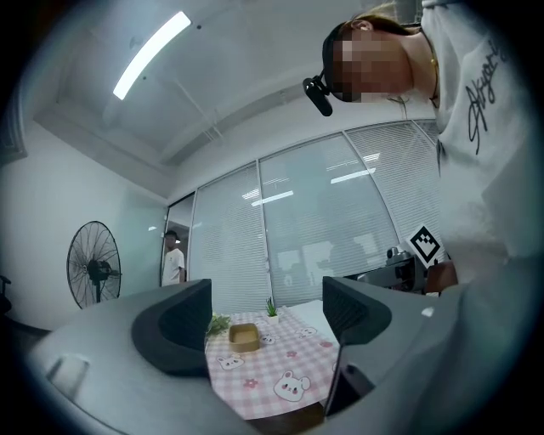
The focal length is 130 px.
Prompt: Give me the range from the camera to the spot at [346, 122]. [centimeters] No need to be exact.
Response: 126

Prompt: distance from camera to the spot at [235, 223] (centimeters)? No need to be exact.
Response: 137

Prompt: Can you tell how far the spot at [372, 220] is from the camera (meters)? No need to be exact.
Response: 0.88

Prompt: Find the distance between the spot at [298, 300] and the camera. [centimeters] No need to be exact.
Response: 90

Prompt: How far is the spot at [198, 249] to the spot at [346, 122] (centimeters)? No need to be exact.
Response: 245

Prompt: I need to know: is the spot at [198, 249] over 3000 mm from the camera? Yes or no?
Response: No

